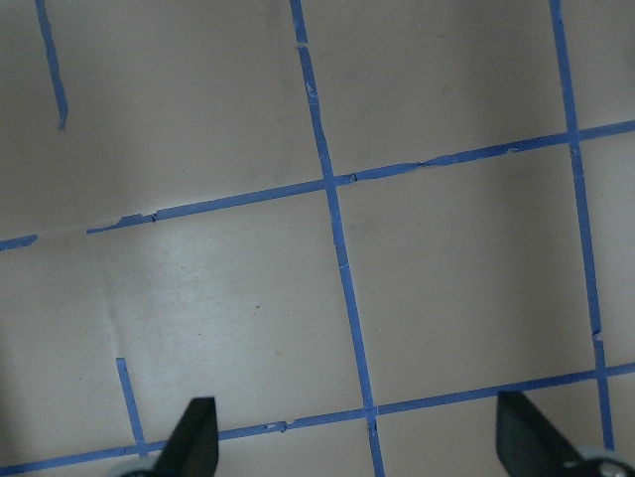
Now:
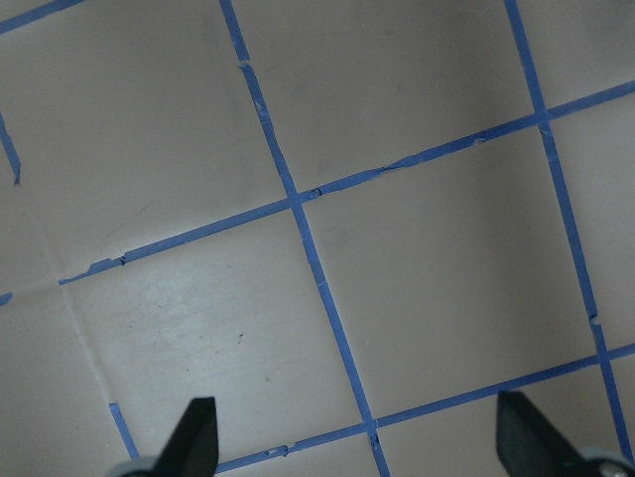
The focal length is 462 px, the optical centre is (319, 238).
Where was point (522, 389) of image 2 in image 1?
[523, 392]
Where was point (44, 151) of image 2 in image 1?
[94, 101]
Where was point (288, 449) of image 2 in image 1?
[287, 425]
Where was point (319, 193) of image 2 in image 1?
[355, 179]
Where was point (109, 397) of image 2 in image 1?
[117, 352]
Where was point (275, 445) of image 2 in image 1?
[275, 420]
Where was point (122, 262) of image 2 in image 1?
[153, 220]
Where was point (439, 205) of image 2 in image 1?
[466, 206]
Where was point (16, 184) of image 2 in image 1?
[60, 129]
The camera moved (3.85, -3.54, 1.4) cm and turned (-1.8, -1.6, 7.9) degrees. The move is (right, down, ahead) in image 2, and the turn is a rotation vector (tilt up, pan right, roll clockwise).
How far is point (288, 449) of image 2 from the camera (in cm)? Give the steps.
In image 1: (287, 425)
Lens distortion: small
Without the rotation = (287, 425) rotated by (1.8, 1.6, -7.9) degrees = (325, 410)
Disparity in y = 410 - 449 = -39 px
Pixels from centre = 410 - 238 = 172 px
Depth = (focal length × move down - pixels from centre × move ahead) / disparity = (462 × (-3.54) - 172 × 1.4) / (-39) = (-1635.48 - 240.8) / (-39) = -1876.28 / (-39) = 48.1 cm
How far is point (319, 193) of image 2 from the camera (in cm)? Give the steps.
In image 1: (355, 179)
Lens distortion: small
Without the rotation = (355, 179) rotated by (1.8, 1.6, -7.9) degrees = (359, 159)
Disparity in x = 359 - 319 = 40 px
Pixels from centre = 359 - 319 = 40 px
Depth = (focal length × move right - pixels from centre × move ahead) / disparity = (462 × 3.85 - 40 × 1.4) / 40 = (1778.7 - 56) / 40 = 1722.7 / 40 = 43.1 cm
